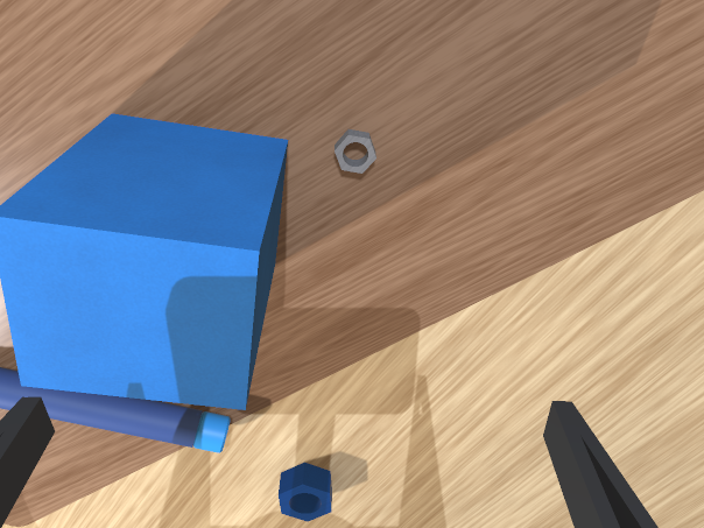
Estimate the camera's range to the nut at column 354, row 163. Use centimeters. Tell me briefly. Roughly 20.1 centimetres from the viewpoint.
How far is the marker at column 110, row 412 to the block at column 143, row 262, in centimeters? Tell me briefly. ~14.3 centimetres
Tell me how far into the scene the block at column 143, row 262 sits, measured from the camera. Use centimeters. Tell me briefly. Its depth is about 13.4 centimetres.
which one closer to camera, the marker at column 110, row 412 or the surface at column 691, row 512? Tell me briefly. The marker at column 110, row 412 is nearer the lens.
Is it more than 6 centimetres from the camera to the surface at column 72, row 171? yes
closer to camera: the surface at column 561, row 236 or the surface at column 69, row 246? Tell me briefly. The surface at column 69, row 246 is the nearer one.
